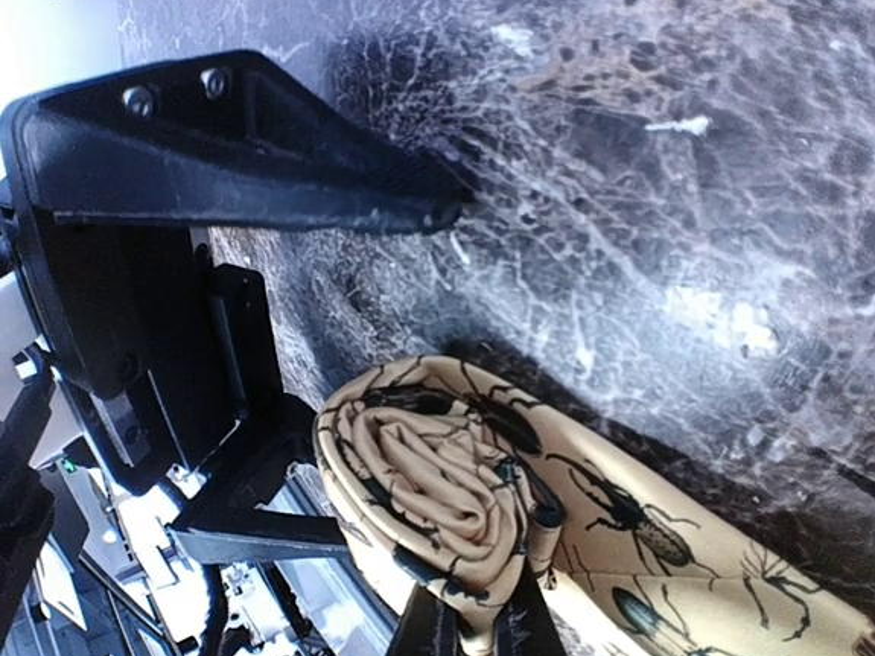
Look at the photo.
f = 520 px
sideways move needed to align with the small coil seen at (x=440, y=487)? 0.6 cm to the left
Give the up/down error between the gripper's forward axis and the small coil seen at (x=440, y=487), measured in the wrist camera view. 2.3 cm up
